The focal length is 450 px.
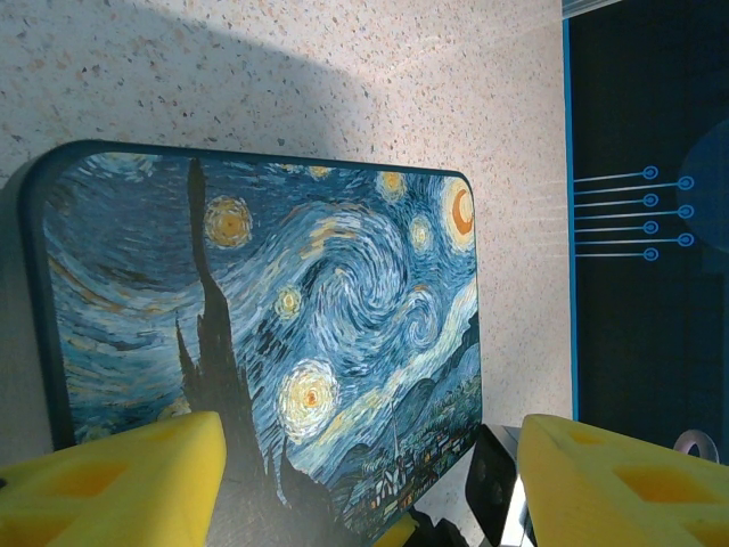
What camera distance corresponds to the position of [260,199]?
0.111 metres

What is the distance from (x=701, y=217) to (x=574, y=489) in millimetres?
645

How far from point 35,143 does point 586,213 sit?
0.670 m

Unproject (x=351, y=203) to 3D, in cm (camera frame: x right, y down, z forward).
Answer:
(-0.4, -2.1, 13.8)

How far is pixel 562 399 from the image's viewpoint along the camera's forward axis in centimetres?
58.5

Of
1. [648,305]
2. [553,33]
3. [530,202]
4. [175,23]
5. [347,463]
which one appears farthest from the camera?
[648,305]

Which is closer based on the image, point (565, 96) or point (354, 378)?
point (354, 378)

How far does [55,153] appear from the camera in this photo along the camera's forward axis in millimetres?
78

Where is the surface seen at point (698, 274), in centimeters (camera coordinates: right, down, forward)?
(43.5, 0.2, 57.1)

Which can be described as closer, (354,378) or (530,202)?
(354,378)

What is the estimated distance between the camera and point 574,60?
64.0 centimetres

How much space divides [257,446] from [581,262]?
656mm

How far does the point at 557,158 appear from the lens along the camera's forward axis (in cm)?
56.3

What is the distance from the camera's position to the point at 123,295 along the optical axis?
0.281 ft

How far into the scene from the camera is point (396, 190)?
0.513 ft

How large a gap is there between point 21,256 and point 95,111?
0.313 feet

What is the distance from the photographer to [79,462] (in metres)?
0.070

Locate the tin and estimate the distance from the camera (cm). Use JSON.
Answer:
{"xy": [296, 274], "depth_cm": 12.0}
